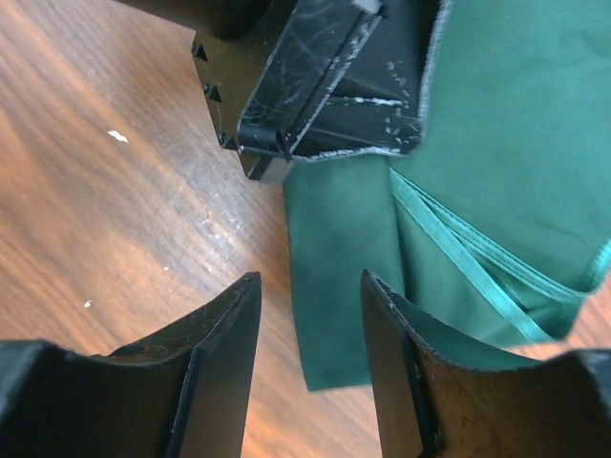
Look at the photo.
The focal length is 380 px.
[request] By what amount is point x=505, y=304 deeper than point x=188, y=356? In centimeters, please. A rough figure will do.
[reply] 10
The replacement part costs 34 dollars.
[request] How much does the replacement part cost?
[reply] 34 dollars
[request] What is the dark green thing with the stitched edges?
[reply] A folded piece of cloth
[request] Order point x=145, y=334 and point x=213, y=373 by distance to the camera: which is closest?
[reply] point x=213, y=373
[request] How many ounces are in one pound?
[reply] There are 16 ounces in one pound.
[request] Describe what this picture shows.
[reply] A folded green cloth lies on a brown wooden surface, with two black gripper fingers at the bottom and a black mechanical part at the top.
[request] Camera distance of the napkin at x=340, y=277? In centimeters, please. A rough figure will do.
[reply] 18
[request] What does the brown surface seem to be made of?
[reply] Wood
